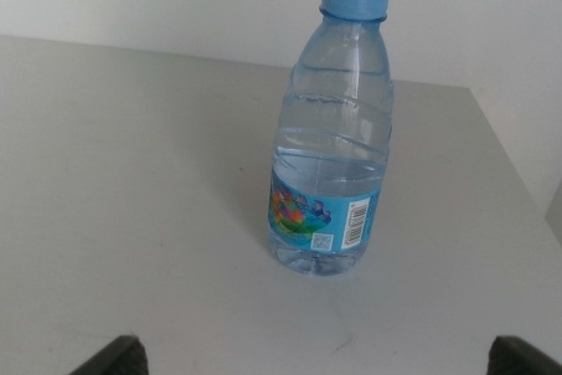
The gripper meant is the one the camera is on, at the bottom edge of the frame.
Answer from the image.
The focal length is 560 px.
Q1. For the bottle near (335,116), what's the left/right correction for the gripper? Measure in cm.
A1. right by 1.6 cm

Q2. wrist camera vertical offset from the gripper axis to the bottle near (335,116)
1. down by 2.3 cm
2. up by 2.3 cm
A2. 2. up by 2.3 cm

